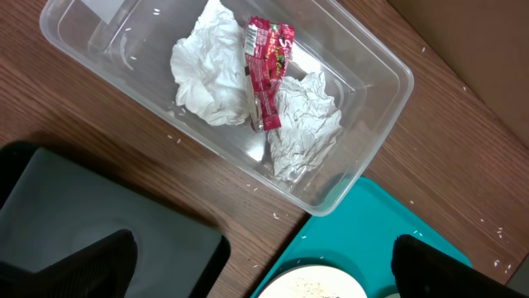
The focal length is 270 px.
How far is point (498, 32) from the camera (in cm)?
31.9
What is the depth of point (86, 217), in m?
0.328
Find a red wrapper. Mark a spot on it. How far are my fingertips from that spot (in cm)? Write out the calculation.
Where the fingertips would meet: at (262, 245), depth: about 9.5 cm
Red wrapper: at (269, 41), depth: about 32.4 cm
Ahead = object depth - fingertip depth = 32.4 - 9.5 = 22.9 cm
Right of the fingertips: about 0.5 cm
Down from the fingertips: about -16.5 cm
Distance = sqrt(ahead^2 + right^2 + down^2) = sqrt(22.9^2 + 0.5^2 + (-16.5)^2) = 28.2 cm
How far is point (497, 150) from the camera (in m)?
0.447
